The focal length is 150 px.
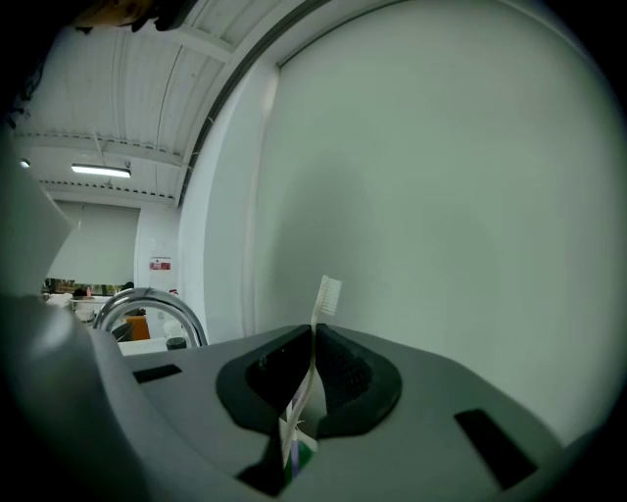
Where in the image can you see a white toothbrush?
(325, 295)

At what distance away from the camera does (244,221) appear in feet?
1.573

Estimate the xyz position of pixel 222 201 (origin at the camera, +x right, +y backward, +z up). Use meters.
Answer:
(-0.293, -0.427, 0.160)

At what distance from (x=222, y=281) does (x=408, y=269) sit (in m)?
0.472

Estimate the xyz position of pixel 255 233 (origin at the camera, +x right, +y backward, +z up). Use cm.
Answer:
(-19.4, -47.9, 5.6)

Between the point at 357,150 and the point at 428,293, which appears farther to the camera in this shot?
the point at 357,150

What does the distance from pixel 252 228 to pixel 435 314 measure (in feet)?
1.725

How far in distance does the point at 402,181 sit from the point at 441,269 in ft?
0.458

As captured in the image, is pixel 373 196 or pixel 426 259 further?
pixel 373 196

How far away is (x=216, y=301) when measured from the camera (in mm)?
385

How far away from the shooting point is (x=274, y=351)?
6.6 cm

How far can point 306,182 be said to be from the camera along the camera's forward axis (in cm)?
33.7

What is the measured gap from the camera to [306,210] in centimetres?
33.1

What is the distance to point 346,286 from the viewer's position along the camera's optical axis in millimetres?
253

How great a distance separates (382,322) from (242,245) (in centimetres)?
45.3

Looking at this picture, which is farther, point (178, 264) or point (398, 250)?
point (178, 264)

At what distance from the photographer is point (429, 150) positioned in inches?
6.40

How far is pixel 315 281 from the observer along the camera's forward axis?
0.298m
